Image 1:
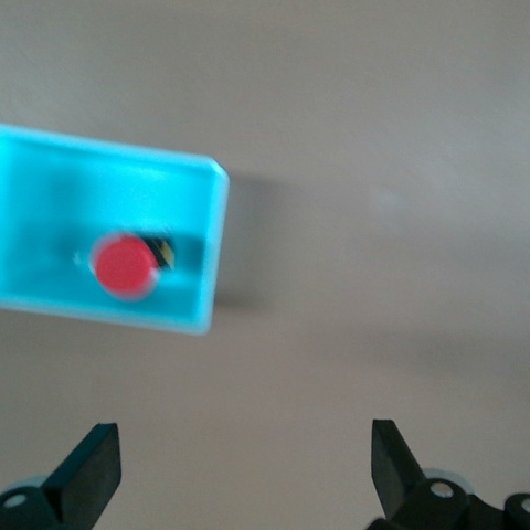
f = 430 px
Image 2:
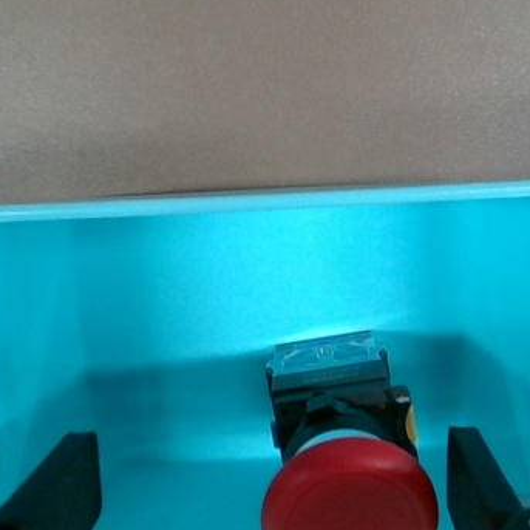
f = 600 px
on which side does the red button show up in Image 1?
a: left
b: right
a
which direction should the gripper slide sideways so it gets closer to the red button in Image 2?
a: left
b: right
b
